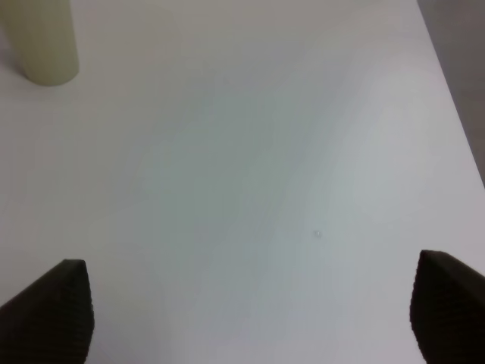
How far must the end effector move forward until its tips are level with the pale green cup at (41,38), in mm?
Roughly 332mm.
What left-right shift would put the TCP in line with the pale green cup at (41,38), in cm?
18.1cm to the left, more or less.
